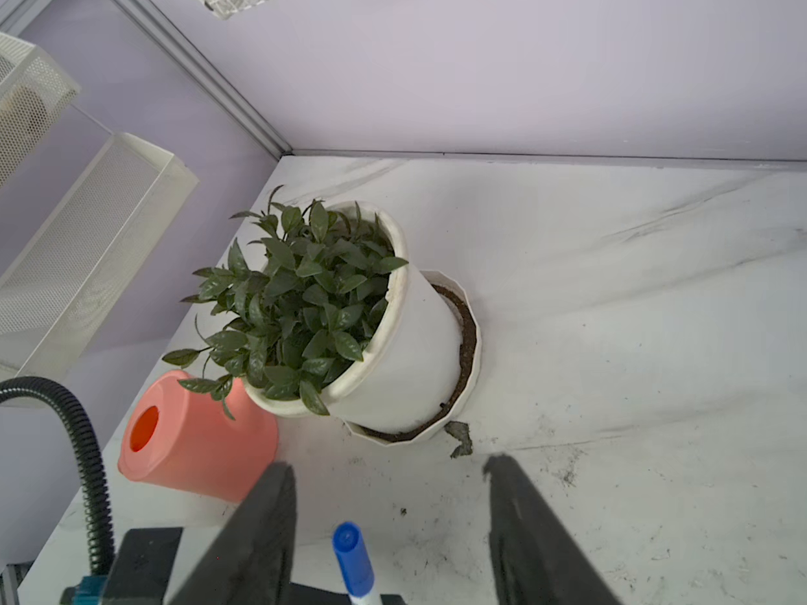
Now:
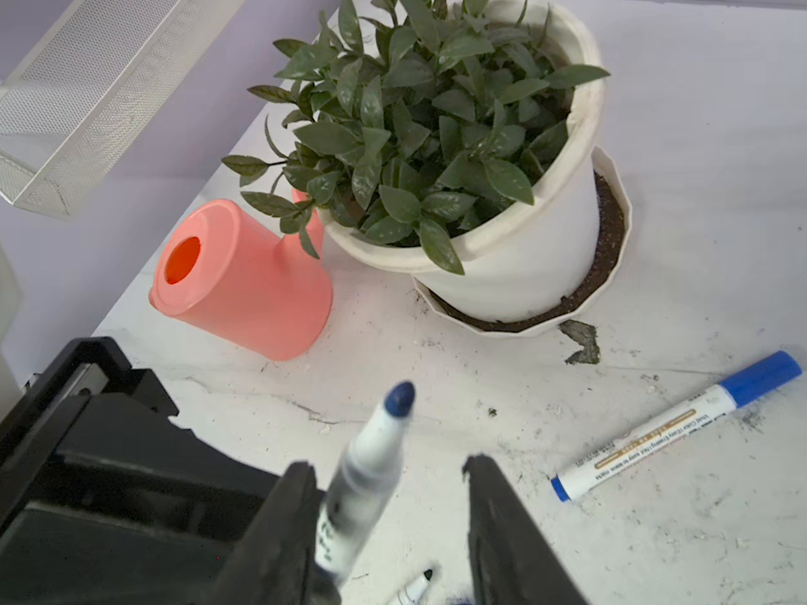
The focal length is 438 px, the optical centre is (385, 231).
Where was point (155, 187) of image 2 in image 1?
[123, 354]
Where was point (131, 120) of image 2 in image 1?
[99, 309]
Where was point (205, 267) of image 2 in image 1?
[163, 432]
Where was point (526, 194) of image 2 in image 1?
[358, 355]
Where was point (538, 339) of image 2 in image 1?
[430, 441]
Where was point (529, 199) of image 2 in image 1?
[361, 358]
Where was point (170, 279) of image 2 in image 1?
[134, 447]
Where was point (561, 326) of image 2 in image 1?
[445, 427]
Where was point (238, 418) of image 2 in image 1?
hidden
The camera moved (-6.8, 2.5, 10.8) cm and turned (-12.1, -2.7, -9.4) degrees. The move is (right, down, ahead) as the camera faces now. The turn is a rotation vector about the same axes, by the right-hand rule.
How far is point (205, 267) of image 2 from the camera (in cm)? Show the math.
In image 1: (163, 432)
Lens distortion: small, but non-square pixels can throw off triangulation
Depth by eye ~ 32.4 cm
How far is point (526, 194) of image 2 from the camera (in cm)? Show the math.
In image 1: (358, 355)
Lens distortion: small
With the camera's turn undone = (358, 355) rotated by (12.1, 2.7, 9.4) degrees = (368, 255)
Parallax in x = 368 - 526 = -158 px
Pixels from centre = 368 - 385 = -17 px
Depth = (focal length * move right - pixels from centre * move ahead) / parallax = (438 * (-6.8) - (-17) * 10.8) / (-158) = (-2978.4 - (-183.6)) / (-158) = -2794.8 / (-158) = 17.7 cm
